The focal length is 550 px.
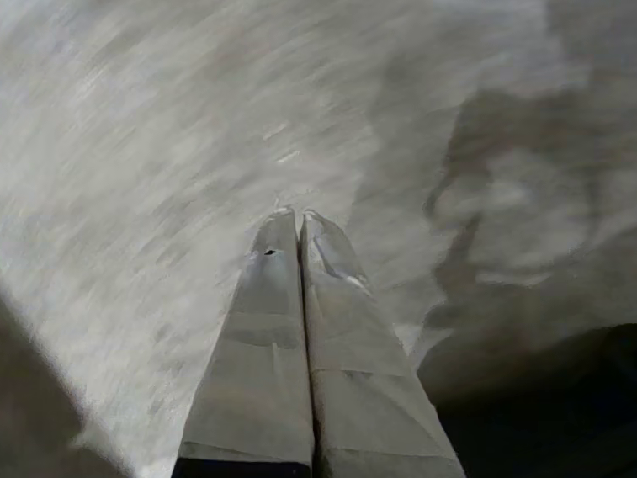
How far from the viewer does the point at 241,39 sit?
1.277 feet

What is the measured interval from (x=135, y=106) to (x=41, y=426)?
0.329 meters

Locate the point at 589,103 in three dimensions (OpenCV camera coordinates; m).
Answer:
(0.192, -0.097, 0.425)

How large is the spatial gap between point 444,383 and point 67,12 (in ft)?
1.424

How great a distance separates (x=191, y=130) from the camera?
40.9 centimetres

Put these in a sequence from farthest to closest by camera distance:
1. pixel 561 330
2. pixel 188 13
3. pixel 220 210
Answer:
pixel 561 330
pixel 220 210
pixel 188 13

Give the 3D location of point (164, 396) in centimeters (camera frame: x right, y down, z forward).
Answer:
(-14.5, 14.8, 49.3)

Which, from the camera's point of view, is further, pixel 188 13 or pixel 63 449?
pixel 63 449

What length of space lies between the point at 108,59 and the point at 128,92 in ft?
0.089

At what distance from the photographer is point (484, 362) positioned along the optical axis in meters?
0.502

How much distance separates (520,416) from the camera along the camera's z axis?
1.568 ft

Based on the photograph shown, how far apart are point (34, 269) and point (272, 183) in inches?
8.47

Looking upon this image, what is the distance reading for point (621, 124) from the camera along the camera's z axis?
1.419ft

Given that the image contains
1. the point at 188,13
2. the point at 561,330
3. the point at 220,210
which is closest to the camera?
the point at 188,13

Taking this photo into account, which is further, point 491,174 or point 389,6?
point 491,174

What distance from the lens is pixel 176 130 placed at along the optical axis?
0.408m

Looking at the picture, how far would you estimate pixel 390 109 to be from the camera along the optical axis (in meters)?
0.415

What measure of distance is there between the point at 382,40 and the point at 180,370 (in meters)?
0.323

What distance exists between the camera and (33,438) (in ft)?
1.651

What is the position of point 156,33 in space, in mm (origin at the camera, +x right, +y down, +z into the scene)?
(-116, -147, 382)

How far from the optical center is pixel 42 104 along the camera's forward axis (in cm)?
38.9

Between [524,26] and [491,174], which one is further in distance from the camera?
[491,174]

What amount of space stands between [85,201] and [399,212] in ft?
0.822
